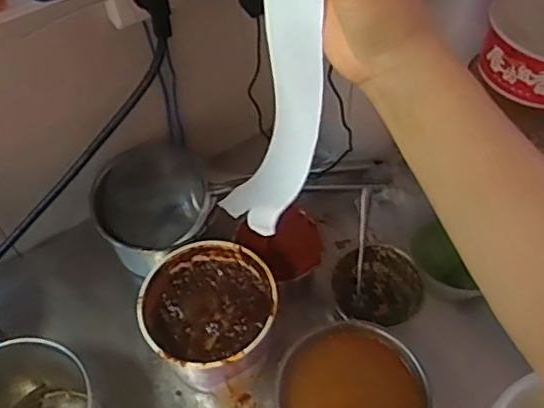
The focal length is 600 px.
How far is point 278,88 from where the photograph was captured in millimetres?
405

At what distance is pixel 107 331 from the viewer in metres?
0.822

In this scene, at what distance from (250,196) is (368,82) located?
110mm

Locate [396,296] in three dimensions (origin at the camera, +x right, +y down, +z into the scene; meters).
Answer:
(0.168, 0.125, 0.809)

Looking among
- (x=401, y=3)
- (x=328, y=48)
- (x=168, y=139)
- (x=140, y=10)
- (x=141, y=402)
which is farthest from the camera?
(x=168, y=139)

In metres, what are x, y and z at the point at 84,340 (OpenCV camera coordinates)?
(-0.252, 0.183, 0.817)

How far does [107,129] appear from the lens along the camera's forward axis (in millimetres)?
774

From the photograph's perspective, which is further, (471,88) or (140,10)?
(140,10)

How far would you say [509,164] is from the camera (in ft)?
1.076

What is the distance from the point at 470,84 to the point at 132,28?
1.581ft

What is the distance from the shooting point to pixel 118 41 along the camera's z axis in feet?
2.335

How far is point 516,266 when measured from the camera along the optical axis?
34.2cm

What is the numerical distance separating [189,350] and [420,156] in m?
0.446

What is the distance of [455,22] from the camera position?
88.2cm

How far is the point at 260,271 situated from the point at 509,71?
1.300 feet

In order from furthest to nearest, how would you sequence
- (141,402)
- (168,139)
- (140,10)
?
(168,139)
(141,402)
(140,10)

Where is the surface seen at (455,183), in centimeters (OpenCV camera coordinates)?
(10.6, -1.2, 34.5)

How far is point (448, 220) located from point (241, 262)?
1.391 ft

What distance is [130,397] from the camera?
2.557 feet

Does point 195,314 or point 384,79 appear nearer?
point 384,79

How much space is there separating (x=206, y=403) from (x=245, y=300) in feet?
0.485

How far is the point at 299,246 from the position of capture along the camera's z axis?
816mm

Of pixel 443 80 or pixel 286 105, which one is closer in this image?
pixel 443 80
